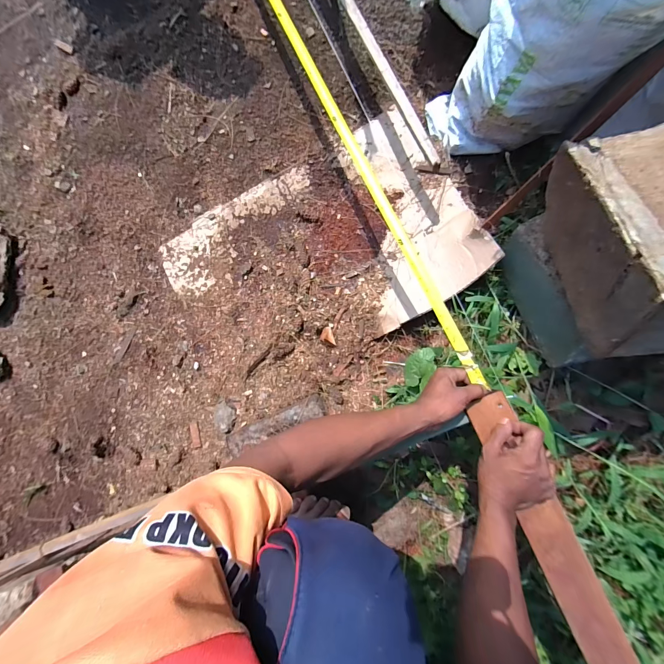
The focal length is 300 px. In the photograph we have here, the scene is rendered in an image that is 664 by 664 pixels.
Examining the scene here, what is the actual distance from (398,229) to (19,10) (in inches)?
55.30

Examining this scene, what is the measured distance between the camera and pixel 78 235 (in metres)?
0.847

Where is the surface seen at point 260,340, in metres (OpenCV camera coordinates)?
(-0.184, 0.020, 0.766)

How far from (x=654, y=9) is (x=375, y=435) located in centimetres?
60.9

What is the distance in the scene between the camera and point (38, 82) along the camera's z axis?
896 mm

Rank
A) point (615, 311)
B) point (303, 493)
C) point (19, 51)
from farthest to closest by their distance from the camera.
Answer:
point (19, 51)
point (303, 493)
point (615, 311)

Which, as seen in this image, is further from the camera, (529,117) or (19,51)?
(19,51)

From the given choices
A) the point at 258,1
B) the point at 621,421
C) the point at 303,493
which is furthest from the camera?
the point at 258,1

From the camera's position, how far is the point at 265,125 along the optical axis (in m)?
0.804

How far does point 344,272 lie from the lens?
29.61 inches

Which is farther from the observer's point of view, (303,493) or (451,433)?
(451,433)

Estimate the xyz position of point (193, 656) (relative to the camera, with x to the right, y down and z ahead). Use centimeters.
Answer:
(-6.0, 14.1, 12.8)

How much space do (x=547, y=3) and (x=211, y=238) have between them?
2.471ft

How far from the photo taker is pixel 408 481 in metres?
0.692

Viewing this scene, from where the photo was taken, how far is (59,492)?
2.726ft

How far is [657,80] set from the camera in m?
0.468

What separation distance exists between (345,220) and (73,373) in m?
0.853

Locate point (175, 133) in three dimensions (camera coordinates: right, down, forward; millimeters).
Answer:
(-428, -543, 824)

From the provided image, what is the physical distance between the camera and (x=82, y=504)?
2.674 ft

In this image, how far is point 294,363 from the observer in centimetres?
73.9

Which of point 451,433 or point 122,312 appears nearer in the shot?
point 451,433

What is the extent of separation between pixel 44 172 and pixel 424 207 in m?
1.080

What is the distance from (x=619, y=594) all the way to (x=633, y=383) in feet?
1.438
